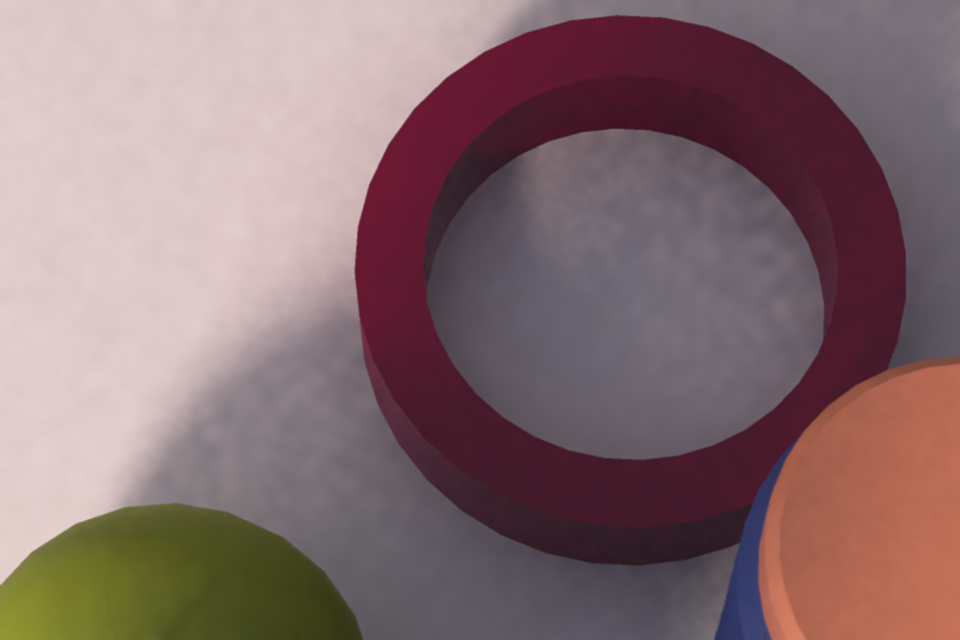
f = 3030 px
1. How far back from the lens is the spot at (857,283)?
55 centimetres
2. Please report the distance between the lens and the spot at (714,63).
57 centimetres
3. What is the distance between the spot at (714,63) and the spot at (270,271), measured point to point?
9 centimetres
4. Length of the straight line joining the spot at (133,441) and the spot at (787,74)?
14 centimetres
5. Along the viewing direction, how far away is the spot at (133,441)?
57 centimetres
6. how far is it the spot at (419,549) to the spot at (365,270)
5 centimetres
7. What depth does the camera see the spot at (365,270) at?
55 centimetres
